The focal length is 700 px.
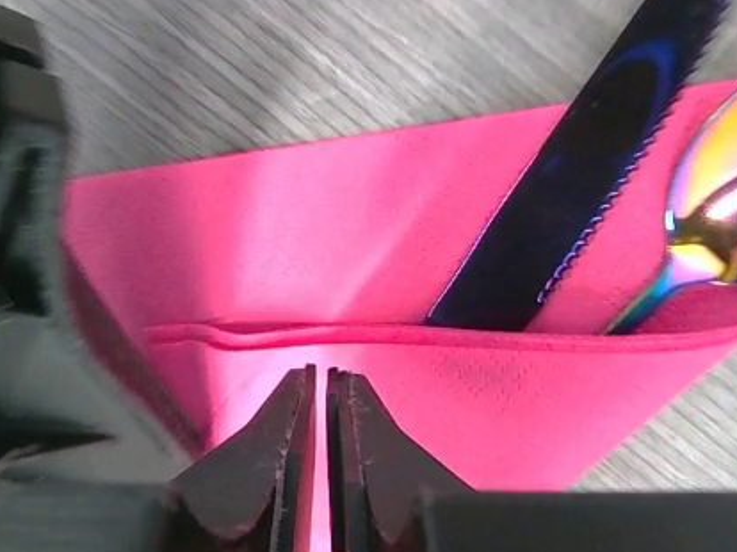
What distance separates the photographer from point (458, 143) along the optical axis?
15.6cm

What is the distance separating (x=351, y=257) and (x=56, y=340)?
7.1 centimetres

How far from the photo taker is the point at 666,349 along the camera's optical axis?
14.6cm

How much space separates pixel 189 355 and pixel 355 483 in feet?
0.354

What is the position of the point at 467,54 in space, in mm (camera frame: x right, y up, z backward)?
(21, 47, -151)

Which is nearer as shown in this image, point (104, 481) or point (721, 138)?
point (721, 138)

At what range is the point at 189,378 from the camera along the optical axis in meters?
0.185

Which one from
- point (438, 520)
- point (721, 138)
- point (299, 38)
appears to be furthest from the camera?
point (299, 38)

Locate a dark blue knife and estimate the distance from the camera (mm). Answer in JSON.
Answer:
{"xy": [618, 148], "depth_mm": 147}

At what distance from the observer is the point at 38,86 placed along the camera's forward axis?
102 millimetres

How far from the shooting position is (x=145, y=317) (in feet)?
0.617

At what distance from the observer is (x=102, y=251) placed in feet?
0.613

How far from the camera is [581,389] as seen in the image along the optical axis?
0.155 metres

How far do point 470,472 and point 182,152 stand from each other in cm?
10.6

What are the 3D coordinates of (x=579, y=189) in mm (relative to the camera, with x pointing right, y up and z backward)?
(44, 18, -150)

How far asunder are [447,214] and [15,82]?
9.3cm

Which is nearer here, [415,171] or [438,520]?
[438,520]

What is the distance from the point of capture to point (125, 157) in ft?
0.584
